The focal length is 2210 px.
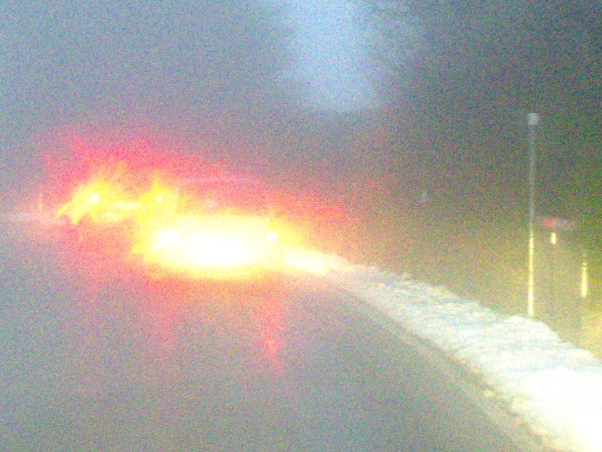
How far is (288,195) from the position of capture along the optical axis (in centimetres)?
2709

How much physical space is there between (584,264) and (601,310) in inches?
28.1

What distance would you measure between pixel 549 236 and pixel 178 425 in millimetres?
7453

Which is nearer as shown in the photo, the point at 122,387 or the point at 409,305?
the point at 122,387

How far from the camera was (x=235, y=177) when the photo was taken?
27.5 m

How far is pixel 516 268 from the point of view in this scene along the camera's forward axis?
21.1m

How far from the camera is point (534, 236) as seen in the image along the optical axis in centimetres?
2053

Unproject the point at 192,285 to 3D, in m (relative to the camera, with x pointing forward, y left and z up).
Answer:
(26.92, 1.32, -0.72)

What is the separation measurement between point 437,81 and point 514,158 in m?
4.24

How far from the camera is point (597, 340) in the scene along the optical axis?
17.2m

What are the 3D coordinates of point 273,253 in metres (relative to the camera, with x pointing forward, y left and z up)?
(27.03, 0.34, -0.32)

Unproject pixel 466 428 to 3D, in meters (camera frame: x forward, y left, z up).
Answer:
(13.58, -1.02, -1.24)

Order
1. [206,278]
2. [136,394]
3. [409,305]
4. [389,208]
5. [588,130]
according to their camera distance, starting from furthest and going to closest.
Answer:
1. [389,208]
2. [206,278]
3. [409,305]
4. [588,130]
5. [136,394]

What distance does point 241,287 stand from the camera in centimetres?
2702

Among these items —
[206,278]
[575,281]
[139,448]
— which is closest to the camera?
[139,448]

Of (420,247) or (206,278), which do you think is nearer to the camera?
(206,278)

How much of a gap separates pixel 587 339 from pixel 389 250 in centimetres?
1752

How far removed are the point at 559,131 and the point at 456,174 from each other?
343 inches

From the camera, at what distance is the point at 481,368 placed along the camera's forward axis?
17114mm

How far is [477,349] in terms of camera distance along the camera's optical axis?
1872 centimetres

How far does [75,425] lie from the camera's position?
44.3 ft

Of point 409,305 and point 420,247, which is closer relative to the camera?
point 409,305

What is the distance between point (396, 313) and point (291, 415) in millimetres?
9623
